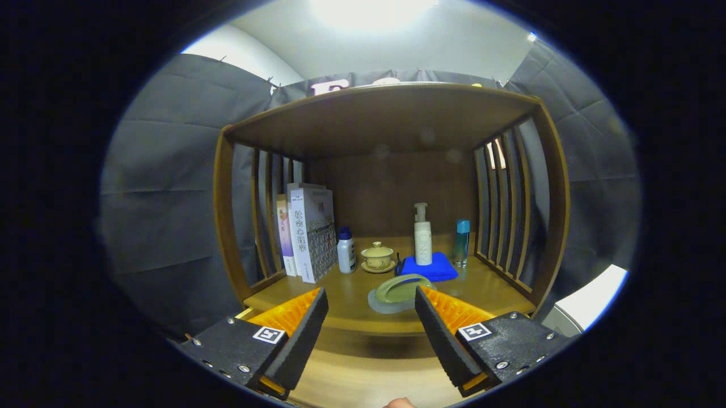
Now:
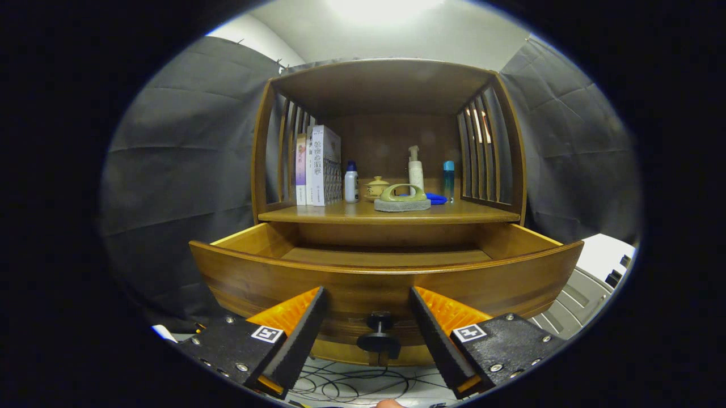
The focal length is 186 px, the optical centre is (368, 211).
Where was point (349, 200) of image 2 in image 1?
[344, 271]
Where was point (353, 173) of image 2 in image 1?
[346, 242]
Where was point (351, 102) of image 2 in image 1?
[340, 145]
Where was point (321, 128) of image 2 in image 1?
[300, 192]
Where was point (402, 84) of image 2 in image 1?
[403, 121]
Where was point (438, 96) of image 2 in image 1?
[453, 132]
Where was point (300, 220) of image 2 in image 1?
hidden
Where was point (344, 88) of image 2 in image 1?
[324, 132]
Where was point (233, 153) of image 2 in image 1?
hidden
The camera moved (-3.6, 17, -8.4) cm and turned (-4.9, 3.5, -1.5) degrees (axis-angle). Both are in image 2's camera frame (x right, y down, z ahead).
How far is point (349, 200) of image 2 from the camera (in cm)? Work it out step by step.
Match in image 1: (344, 271)
Lens distortion: too large to triangulate
Depth by eye: about 52.5 cm
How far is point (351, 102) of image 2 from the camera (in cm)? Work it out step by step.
Match in image 1: (340, 145)
Lens distortion: too large to triangulate
Depth by eye: about 49.4 cm
